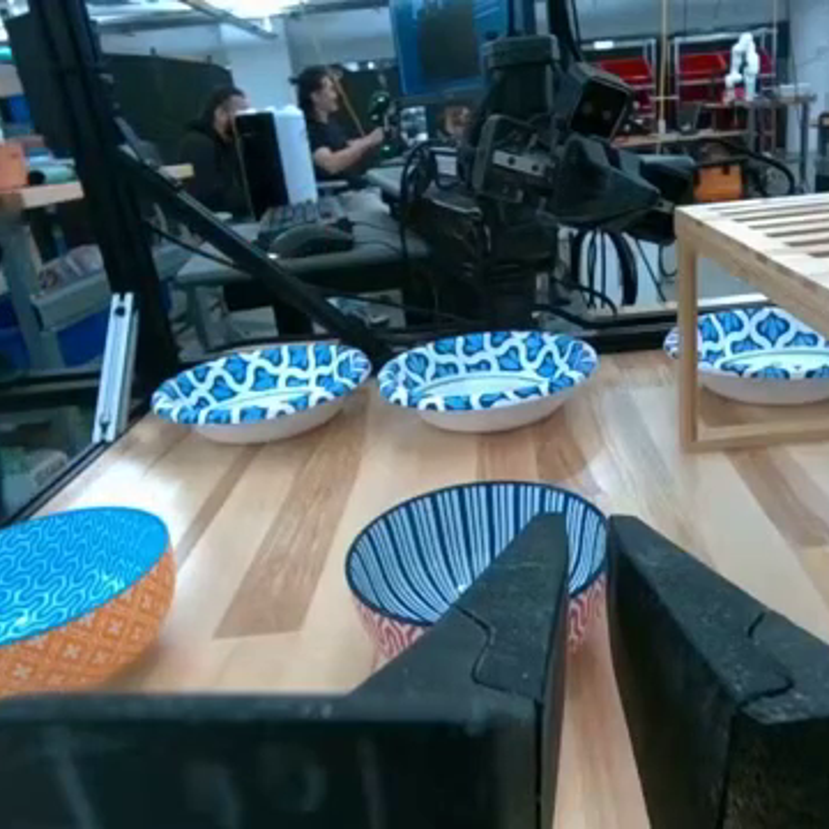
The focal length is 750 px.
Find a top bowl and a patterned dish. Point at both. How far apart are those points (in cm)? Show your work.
Top bowl: pixel (229, 390), depth ≈ 67.8 cm
Patterned dish: pixel (65, 560), depth ≈ 38.8 cm
Gap in the image plane ≈ 10.3 cm
Depth gap = 67.8 − 38.8 = 29.0 cm
Straight-line distance = √(gap in the image plane² + depth gap²) = √(10.3² + 29.0²) = 30.8 cm
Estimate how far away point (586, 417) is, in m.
0.609
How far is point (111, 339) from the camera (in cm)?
68.0
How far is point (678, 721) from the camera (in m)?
0.074
